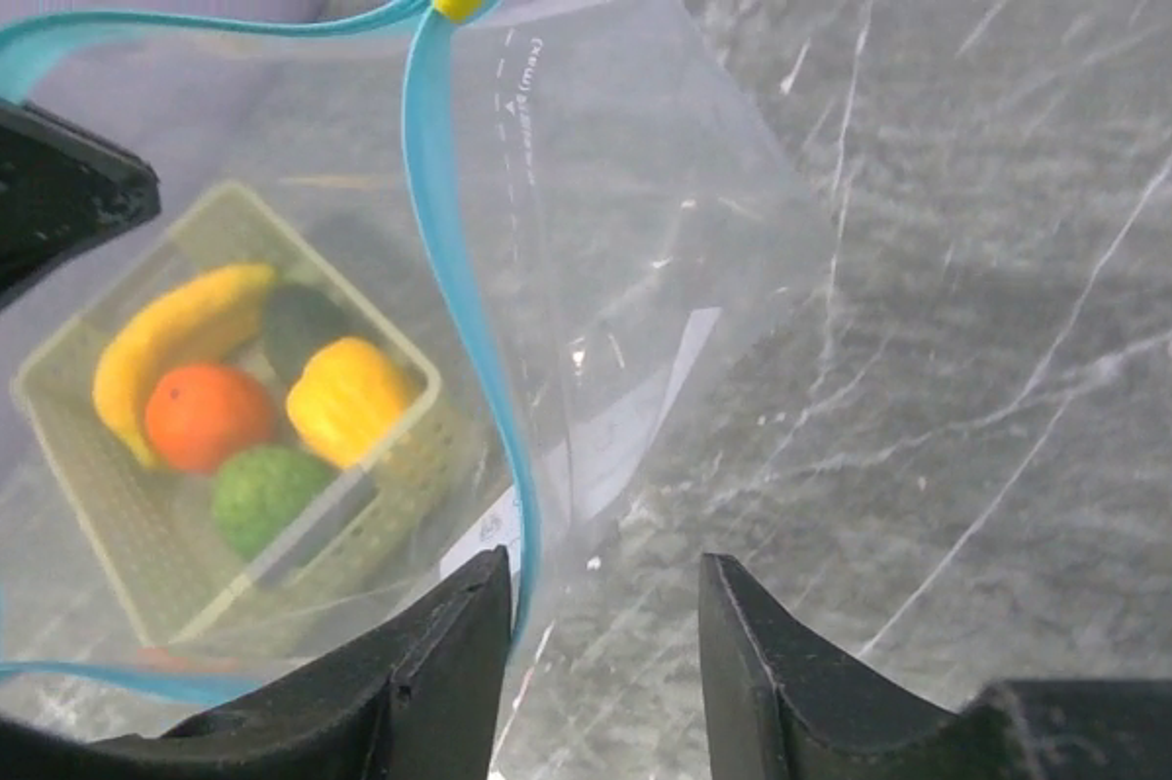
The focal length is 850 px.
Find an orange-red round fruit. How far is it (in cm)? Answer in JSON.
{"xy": [210, 411], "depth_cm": 53.1}
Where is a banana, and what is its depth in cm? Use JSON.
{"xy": [198, 321], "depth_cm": 58.2}
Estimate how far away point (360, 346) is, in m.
0.50
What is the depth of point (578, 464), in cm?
50.2
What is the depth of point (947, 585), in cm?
40.6
